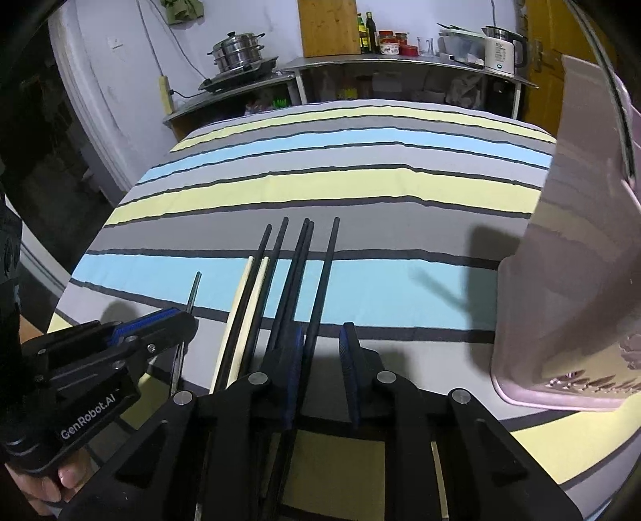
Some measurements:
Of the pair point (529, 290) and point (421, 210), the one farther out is point (421, 210).
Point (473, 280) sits 13.0 centimeters from the camera.
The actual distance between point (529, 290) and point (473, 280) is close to 4.5 centimeters.
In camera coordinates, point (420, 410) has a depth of 6.1 centimeters.
